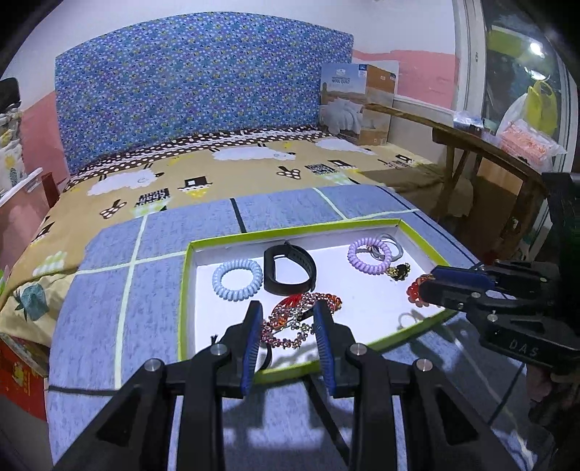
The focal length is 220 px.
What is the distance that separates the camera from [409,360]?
0.516 feet

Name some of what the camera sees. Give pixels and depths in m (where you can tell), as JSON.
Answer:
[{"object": "sheep-print sheet", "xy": [217, 170], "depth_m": 0.703}, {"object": "blue mat", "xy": [109, 307], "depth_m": 0.179}, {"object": "pink rhinestone bracelet", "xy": [290, 324]}, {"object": "wooden bench", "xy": [486, 145]}, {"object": "black band", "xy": [288, 267]}, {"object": "red bead bracelet", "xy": [413, 290]}]

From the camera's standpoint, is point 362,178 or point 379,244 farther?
point 362,178

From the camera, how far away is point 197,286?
217 mm

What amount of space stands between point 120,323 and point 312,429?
0.197 meters

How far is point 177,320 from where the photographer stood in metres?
0.183

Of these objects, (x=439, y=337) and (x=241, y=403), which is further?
(x=439, y=337)

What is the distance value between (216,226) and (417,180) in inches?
29.14

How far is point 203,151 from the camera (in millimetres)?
916

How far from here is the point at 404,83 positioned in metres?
1.005

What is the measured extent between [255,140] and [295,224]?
969 mm

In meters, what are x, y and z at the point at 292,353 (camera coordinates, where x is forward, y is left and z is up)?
(0.166, -0.004, -0.084)

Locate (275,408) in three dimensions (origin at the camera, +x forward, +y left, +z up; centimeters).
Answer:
(13.0, 0.8, -11.3)

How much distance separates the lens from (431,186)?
2.330 feet

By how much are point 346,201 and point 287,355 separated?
0.966ft

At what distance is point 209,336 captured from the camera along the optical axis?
0.567 ft

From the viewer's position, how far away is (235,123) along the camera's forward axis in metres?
1.165
